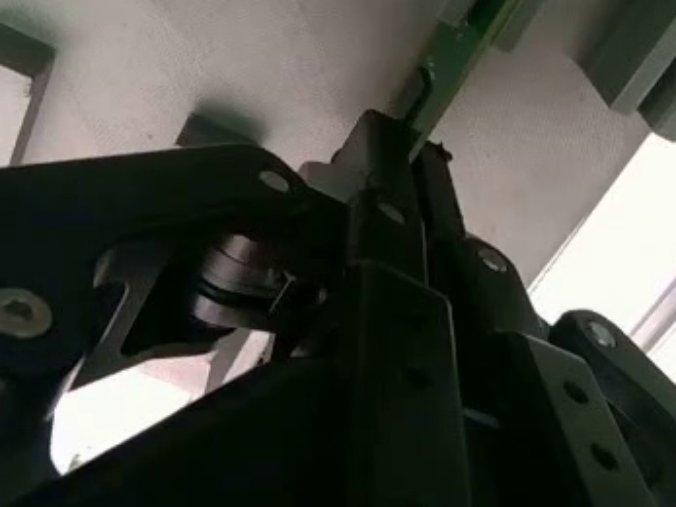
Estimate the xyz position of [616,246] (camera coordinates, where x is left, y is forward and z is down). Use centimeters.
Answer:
(-6.8, 18.8, -0.2)

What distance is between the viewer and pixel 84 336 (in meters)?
0.08

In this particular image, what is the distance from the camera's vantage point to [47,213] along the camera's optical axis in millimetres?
89

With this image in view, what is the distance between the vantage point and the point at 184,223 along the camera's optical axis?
0.331 ft

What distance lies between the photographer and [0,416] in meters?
0.07

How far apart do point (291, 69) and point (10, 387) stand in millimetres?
103

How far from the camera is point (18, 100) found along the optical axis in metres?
0.15

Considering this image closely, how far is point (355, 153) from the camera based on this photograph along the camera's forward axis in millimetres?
147

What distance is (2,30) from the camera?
0.505 feet

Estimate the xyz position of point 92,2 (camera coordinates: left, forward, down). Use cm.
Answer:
(4.9, 15.1, -5.0)

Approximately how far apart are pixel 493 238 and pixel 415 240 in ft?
0.21

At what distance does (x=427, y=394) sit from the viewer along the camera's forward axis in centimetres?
8.4

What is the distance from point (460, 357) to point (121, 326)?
48 millimetres

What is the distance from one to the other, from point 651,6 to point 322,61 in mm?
64

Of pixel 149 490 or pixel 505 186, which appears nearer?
pixel 149 490

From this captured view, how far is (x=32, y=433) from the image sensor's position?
0.247ft

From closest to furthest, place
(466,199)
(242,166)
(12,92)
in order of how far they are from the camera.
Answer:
(242,166) < (12,92) < (466,199)

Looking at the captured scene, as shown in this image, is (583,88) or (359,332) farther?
(583,88)

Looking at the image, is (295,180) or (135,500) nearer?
(135,500)

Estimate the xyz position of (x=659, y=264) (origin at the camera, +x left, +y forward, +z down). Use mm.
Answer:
(-79, 190, 3)

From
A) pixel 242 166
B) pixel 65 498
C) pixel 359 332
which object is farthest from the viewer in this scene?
pixel 242 166

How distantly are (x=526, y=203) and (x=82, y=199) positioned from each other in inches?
4.28
